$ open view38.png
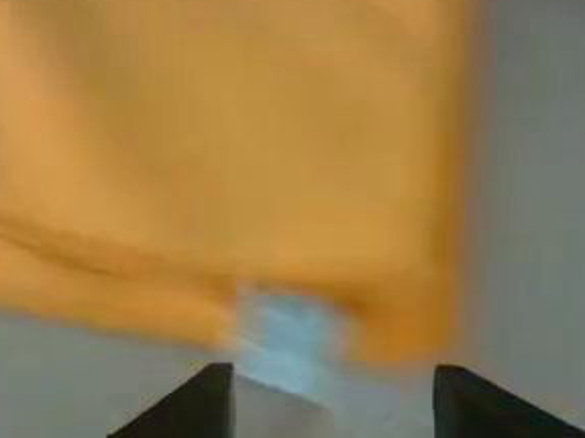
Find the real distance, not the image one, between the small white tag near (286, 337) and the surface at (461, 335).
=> 4.4 cm
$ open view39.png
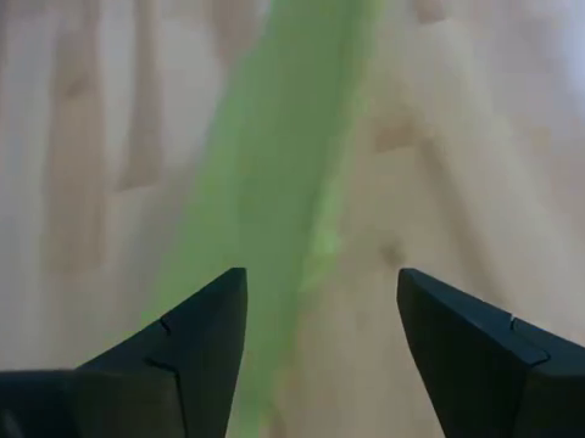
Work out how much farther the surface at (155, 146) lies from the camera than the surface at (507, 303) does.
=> 6.9 cm
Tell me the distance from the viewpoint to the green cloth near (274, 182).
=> 25.1 cm
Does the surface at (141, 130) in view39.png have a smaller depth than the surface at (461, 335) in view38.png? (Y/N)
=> N
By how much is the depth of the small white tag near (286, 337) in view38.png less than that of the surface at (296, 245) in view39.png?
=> 8.2 cm
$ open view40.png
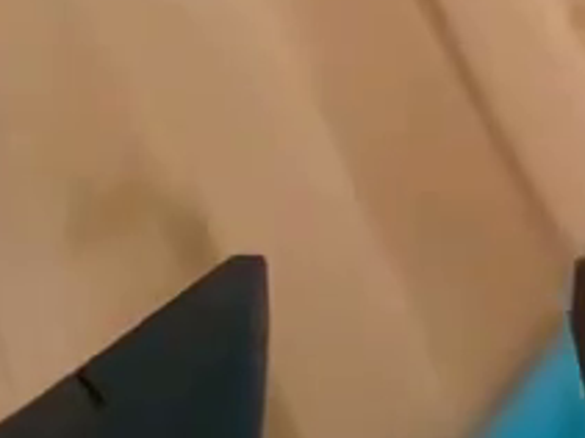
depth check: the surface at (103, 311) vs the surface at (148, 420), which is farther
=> the surface at (103, 311)
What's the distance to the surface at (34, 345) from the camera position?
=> 26.0 cm
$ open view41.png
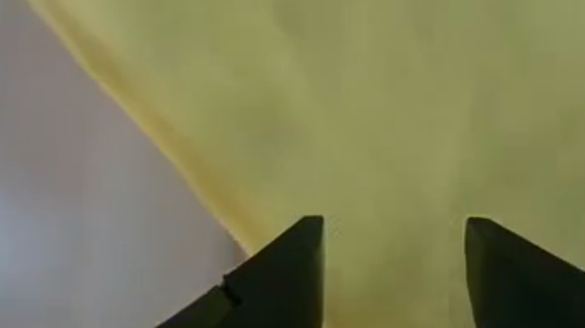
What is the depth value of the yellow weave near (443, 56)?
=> 14.6 cm
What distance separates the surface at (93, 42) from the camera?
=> 18.6 cm
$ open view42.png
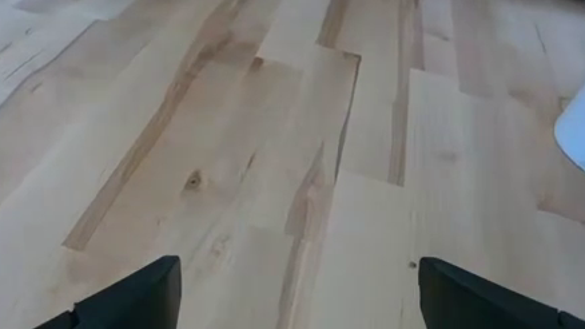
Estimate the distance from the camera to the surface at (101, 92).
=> 30.6 cm
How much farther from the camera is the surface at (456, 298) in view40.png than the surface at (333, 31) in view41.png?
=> 10.6 cm
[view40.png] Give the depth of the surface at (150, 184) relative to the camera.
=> 26.7 cm
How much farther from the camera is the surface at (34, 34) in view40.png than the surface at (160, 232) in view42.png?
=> 4.2 cm
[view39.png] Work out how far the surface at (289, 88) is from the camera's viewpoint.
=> 28.1 cm
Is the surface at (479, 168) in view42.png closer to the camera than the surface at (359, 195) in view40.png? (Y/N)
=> N
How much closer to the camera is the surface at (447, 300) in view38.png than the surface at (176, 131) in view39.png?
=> 11.8 cm
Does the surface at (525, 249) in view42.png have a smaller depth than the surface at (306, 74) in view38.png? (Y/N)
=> N
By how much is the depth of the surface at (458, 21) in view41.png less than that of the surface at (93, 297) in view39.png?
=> 9.0 cm
